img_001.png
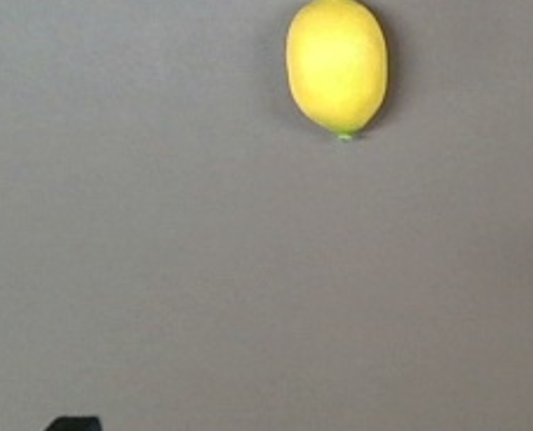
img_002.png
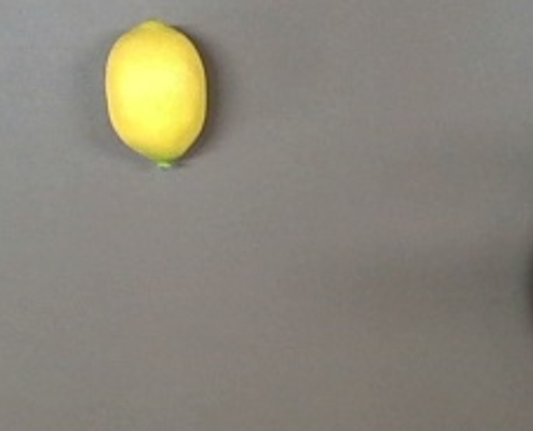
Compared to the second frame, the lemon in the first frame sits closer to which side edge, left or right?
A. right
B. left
A.
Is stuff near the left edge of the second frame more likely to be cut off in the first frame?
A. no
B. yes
A.
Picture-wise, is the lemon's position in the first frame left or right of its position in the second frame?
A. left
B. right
B.
